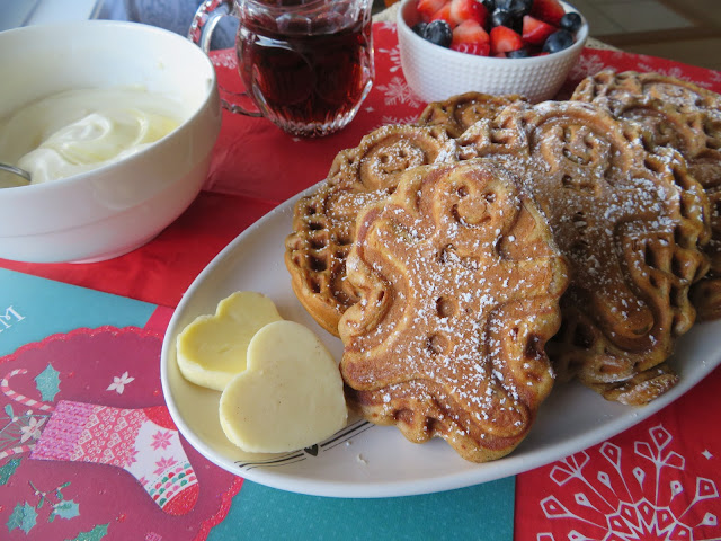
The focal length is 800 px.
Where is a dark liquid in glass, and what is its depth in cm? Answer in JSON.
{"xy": [306, 74], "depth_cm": 42.4}
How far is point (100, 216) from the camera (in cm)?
34.2
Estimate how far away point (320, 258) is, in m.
0.346
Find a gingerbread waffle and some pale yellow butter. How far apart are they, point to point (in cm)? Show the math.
Gingerbread waffle: pixel (606, 237), depth ≈ 31.0 cm
Pale yellow butter: pixel (284, 392), depth ≈ 29.1 cm
Offset across the image ≈ 13.6 cm
Depth offset = 31.0 − 29.1 = 1.9 cm
Distance = √(offset across the image² + depth offset²) = √(13.6² + 1.9²) = 13.7 cm
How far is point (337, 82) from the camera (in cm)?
43.4
